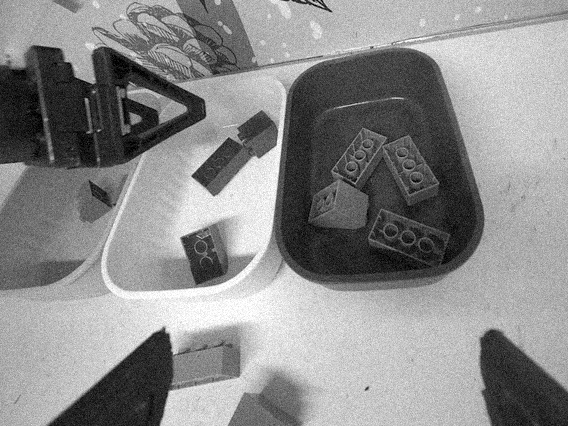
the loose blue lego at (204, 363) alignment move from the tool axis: left: 0.10 metres, down: 0.15 metres
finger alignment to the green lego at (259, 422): left: 0.05 metres, down: 0.16 metres
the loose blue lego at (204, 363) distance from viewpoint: 0.25 metres
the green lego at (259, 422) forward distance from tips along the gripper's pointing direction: 0.06 metres
